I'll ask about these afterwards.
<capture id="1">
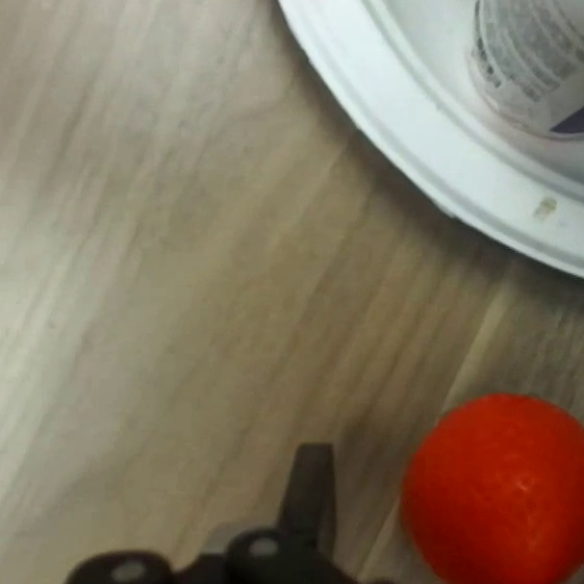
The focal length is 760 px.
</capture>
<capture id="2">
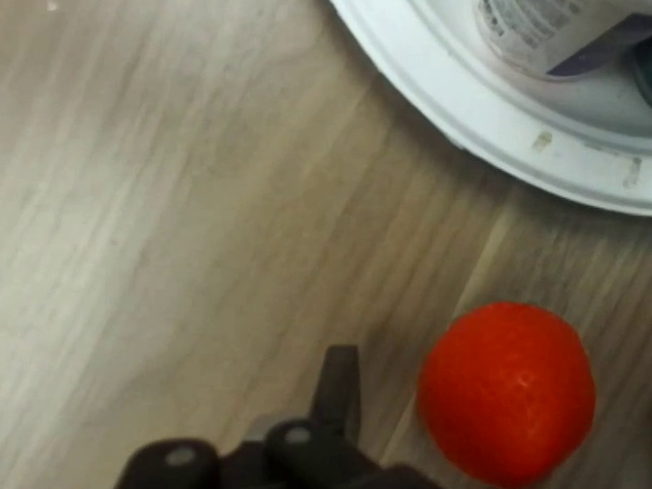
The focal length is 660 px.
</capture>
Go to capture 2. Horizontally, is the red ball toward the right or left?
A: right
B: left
A
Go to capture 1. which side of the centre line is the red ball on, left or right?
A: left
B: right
B
